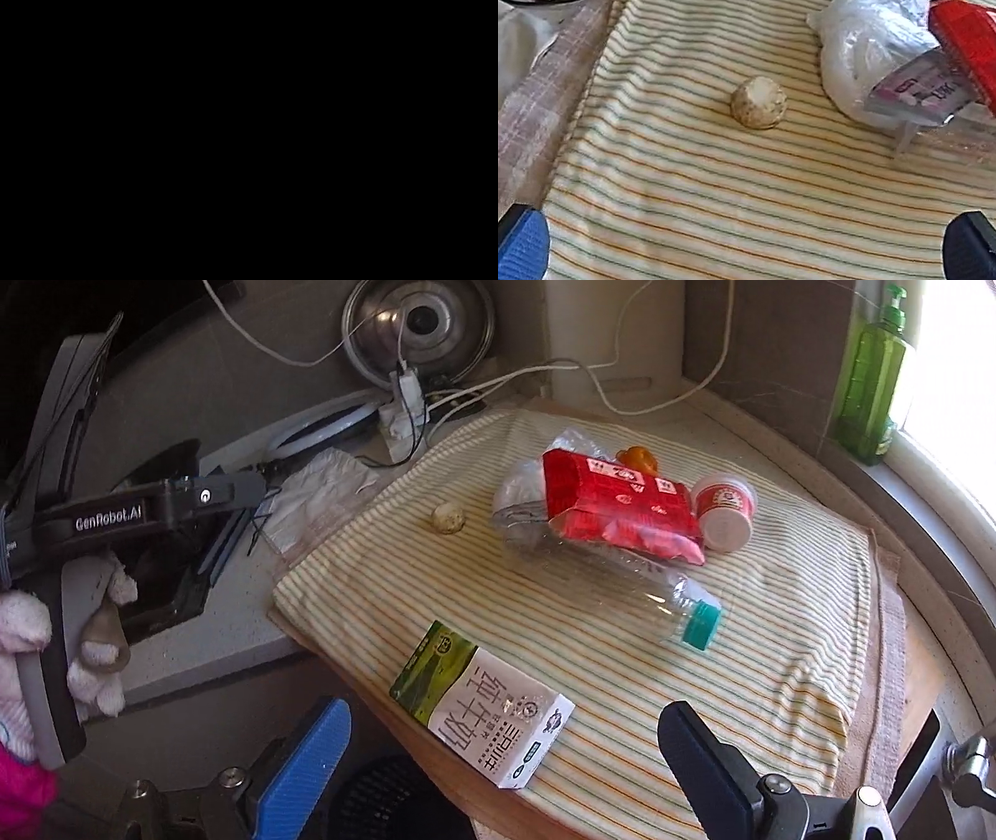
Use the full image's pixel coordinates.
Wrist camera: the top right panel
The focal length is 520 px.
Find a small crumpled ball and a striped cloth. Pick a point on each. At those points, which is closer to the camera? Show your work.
Small crumpled ball: pixel (758, 104), depth ≈ 33.1 cm
Striped cloth: pixel (739, 247), depth ≈ 28.0 cm
Compare the depths: 28.0 < 33.1
Closer: striped cloth
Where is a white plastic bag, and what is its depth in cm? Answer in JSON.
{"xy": [865, 54], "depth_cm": 35.2}
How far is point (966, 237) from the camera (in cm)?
9.6
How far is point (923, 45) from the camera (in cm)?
37.1
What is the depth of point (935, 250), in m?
0.288
